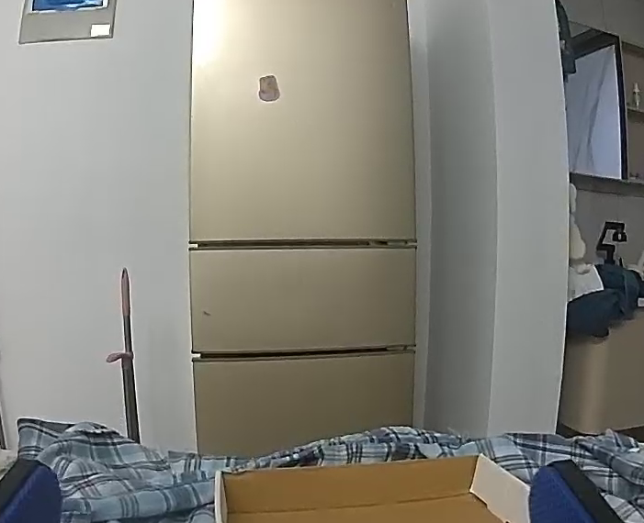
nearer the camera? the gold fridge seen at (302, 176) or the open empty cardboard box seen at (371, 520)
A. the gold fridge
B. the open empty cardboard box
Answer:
B. the open empty cardboard box
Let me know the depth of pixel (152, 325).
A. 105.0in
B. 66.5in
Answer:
B. 66.5in
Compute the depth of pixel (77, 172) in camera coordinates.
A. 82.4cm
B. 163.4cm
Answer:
B. 163.4cm
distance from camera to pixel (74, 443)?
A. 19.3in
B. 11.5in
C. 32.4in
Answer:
A. 19.3in
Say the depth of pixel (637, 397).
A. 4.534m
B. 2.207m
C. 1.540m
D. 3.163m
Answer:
C. 1.540m
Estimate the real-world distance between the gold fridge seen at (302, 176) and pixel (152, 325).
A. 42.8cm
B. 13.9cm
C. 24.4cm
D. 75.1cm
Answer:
D. 75.1cm
